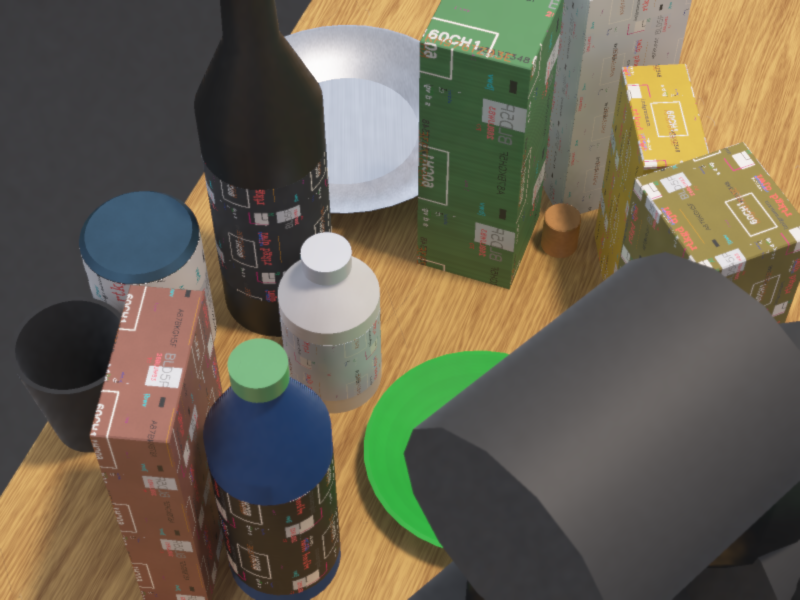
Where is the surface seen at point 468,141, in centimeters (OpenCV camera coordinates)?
(4.2, -9.8, 90.7)

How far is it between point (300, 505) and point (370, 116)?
0.409m

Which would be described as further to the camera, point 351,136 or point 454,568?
point 351,136

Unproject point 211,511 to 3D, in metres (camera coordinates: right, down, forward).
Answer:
(-0.109, 0.122, 0.846)

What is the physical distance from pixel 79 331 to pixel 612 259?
35.0 centimetres

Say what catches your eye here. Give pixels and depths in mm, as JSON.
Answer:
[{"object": "cylinder", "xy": [561, 230], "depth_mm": 1002}]

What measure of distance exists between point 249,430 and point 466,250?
0.297m

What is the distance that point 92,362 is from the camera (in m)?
0.940

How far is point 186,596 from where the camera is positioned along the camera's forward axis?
858 millimetres

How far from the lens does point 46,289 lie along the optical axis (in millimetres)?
1810

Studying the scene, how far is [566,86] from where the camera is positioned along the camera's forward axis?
961 mm

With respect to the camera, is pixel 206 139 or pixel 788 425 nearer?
pixel 788 425

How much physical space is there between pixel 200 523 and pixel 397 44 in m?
0.463

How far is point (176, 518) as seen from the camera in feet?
2.559

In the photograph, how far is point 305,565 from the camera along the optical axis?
0.834 metres

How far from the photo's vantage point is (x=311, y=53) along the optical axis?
44.50 inches

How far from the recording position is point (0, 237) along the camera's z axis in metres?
1.860
